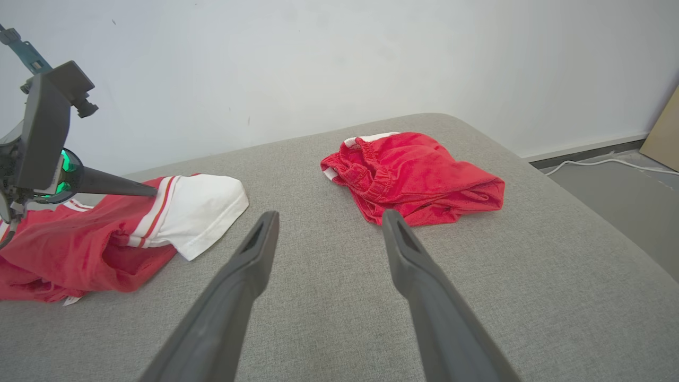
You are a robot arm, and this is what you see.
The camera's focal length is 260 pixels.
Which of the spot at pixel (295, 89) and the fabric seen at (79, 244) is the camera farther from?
spot at pixel (295, 89)
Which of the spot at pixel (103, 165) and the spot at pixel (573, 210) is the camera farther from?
spot at pixel (103, 165)
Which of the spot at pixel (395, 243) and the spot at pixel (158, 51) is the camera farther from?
spot at pixel (158, 51)
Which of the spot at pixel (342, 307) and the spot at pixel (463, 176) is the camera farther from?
spot at pixel (463, 176)
